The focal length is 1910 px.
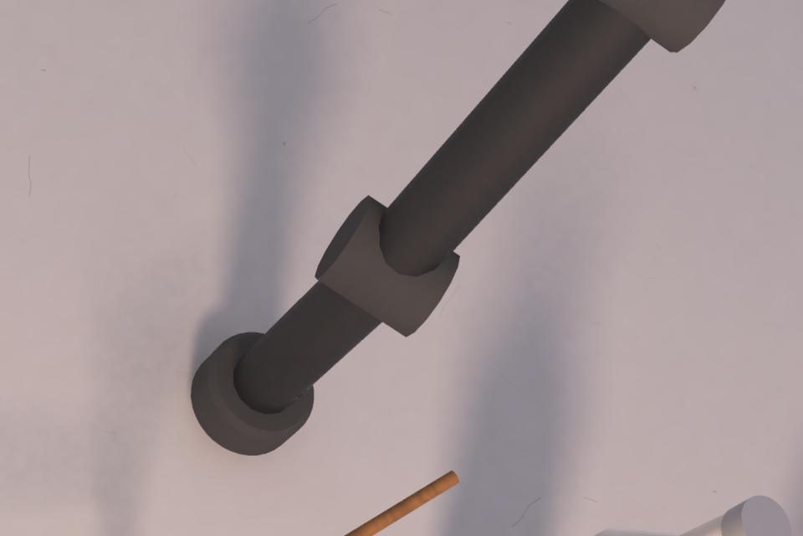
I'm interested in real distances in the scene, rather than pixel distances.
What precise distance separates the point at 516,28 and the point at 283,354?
0.443 metres

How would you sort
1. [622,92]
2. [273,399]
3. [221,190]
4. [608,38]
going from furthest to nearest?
[622,92] → [221,190] → [273,399] → [608,38]

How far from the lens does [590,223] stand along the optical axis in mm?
1388

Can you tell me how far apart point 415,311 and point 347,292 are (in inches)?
1.48

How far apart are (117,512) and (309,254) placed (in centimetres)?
23.5

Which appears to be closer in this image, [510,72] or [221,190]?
[510,72]

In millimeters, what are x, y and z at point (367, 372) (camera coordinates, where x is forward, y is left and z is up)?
(1238, 22, -68)

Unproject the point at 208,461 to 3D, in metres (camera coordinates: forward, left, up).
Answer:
(1.155, 0.117, -0.117)

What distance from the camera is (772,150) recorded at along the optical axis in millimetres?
1515

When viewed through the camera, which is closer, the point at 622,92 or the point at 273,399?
the point at 273,399

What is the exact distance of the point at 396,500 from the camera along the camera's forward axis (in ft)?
3.956

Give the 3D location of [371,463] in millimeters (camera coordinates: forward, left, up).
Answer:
(1209, 19, -124)

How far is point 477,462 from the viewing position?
1.248 meters

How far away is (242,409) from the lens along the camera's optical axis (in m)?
1.141

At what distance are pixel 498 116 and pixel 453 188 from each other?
0.161 feet

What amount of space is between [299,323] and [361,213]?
9.3 cm

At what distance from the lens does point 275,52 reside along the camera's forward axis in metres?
1.319

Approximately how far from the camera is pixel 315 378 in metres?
1.109

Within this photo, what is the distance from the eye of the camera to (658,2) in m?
0.858

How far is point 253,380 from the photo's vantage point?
1.126 meters

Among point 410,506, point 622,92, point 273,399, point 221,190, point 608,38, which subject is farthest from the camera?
point 622,92

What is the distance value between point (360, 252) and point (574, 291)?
1.255 feet
